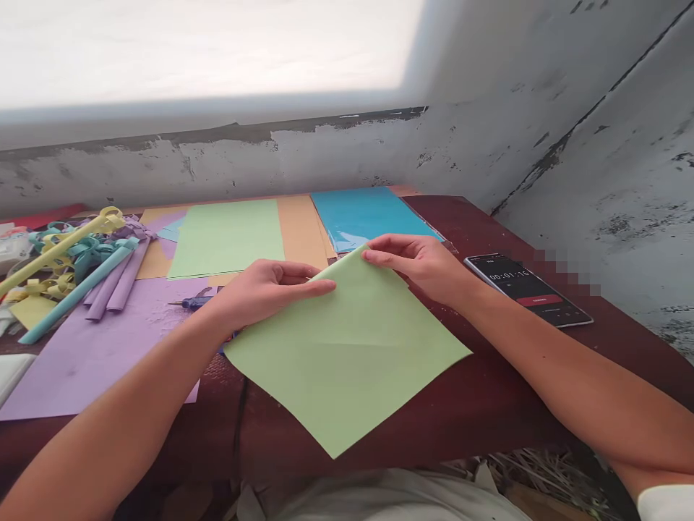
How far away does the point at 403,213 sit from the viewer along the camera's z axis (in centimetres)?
56.8

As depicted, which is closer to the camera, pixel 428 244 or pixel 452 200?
pixel 428 244

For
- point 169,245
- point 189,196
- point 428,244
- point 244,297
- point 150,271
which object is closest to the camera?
point 244,297

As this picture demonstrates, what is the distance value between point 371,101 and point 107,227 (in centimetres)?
63.7

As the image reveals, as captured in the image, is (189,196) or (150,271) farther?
(189,196)

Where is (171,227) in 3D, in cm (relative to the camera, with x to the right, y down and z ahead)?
(-39.5, -9.9, 45.0)

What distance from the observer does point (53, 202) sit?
0.460 meters

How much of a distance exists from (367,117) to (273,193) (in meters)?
0.316

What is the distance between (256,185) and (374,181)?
1.125 feet

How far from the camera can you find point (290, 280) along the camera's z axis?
25.0 centimetres

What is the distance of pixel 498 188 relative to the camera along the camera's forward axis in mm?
897

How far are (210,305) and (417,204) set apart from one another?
543 mm

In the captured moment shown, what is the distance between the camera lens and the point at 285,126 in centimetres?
49.9

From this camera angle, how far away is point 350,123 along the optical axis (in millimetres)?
537

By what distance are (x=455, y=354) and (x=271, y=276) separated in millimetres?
242

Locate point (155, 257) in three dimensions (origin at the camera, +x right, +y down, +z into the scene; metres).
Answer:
(-0.374, -0.007, 0.382)

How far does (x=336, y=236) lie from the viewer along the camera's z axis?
0.463m

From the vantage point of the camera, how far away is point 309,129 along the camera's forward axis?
0.521m

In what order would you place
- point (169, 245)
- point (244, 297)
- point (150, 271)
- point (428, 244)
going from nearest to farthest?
1. point (244, 297)
2. point (428, 244)
3. point (150, 271)
4. point (169, 245)

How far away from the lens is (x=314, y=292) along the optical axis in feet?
0.734

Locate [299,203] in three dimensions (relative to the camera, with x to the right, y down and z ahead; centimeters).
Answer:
(-11.9, -18.4, 55.4)

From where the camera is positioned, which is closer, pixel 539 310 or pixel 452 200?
pixel 539 310

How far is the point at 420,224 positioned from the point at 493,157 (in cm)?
44.9
